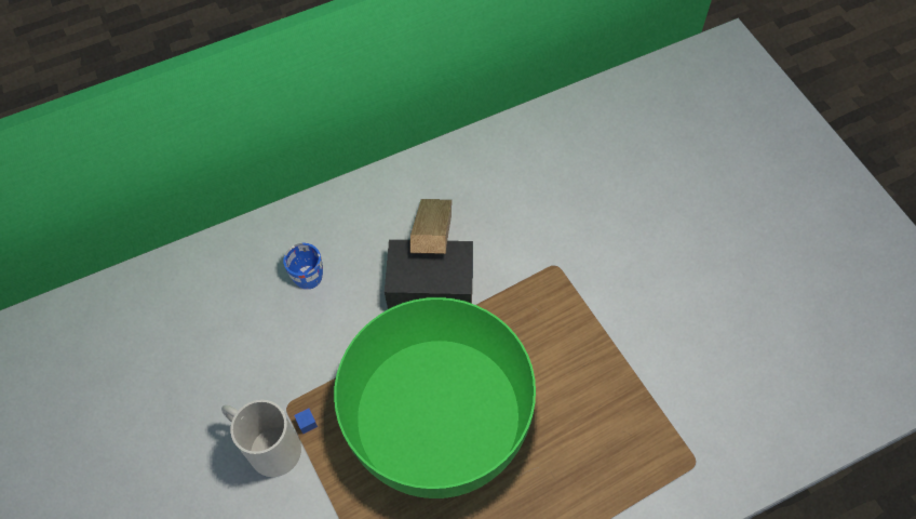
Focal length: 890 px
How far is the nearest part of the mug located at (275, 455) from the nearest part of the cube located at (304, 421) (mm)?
8
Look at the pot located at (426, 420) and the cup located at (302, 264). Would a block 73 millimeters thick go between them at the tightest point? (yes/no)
yes
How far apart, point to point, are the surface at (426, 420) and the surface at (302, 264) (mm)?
303
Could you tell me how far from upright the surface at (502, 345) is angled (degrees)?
8
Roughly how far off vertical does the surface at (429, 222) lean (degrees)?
49
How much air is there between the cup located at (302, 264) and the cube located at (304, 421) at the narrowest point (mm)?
186
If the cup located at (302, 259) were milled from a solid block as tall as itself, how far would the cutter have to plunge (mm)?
53
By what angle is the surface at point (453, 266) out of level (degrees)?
0
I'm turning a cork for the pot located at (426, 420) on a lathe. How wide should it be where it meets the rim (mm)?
247
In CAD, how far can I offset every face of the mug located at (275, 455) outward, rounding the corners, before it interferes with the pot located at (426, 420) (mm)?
61
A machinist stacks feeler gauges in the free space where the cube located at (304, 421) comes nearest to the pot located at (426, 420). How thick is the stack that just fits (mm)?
45
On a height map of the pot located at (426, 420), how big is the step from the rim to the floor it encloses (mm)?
101
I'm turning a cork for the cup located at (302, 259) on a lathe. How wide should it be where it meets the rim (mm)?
47
